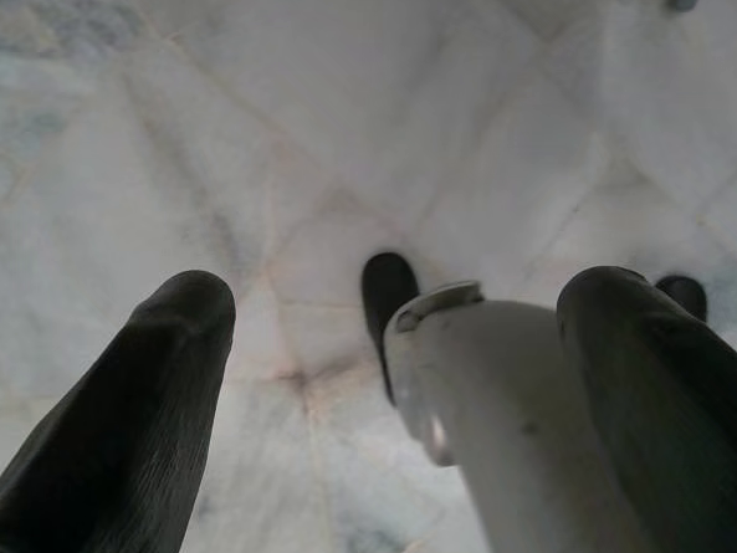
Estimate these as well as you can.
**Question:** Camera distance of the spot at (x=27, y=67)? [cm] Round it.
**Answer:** 58

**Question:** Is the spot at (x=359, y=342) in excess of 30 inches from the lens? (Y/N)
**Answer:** N.

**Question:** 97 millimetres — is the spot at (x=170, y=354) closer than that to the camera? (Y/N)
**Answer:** Y.

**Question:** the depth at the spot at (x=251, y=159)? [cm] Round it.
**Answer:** 58

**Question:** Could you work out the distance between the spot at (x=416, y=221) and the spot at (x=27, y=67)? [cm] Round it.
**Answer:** 49

